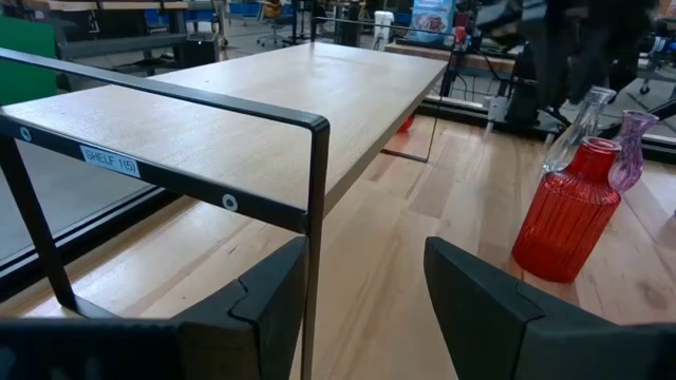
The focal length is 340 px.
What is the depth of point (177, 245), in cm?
31.2
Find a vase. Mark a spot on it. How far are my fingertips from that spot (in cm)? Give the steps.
Where the fingertips would meet: at (372, 252), depth ≈ 11.0 cm
Vase: at (576, 201), depth ≈ 27.8 cm
Ahead = object depth - fingertip depth = 27.8 - 11.0 = 16.8 cm
Right of the fingertips ≈ 18.4 cm
Down from the fingertips ≈ -1.2 cm
Straight-line distance = √(ahead² + right² + down²) = √(16.8² + 18.4² + (-1.2)²) = 24.9 cm
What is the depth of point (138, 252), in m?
0.30
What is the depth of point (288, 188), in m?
0.13
